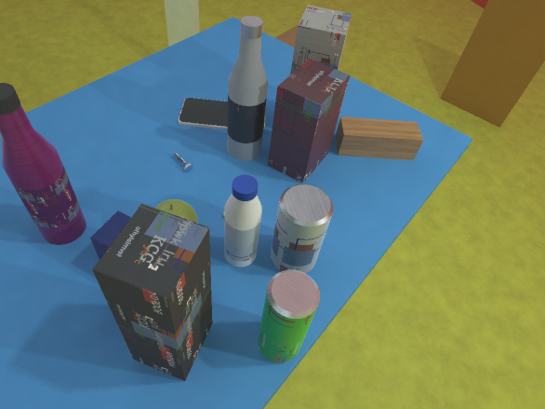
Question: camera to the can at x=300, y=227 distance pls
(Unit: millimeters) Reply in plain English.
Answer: Maybe 482 millimetres.

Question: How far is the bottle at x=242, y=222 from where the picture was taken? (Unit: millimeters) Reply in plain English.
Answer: 492 millimetres.

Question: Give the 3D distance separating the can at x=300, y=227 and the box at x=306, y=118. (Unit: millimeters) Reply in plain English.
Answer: The distance is about 185 millimetres.

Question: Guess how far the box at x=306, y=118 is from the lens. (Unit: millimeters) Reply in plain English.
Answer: I'd estimate 589 millimetres.

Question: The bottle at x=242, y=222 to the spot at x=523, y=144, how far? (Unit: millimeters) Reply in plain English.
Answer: approx 2311 millimetres

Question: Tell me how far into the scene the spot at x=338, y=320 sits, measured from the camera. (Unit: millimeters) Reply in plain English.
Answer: Its depth is about 1520 millimetres.

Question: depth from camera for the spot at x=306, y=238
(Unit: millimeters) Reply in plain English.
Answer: The camera is 498 millimetres from the spot at x=306, y=238.

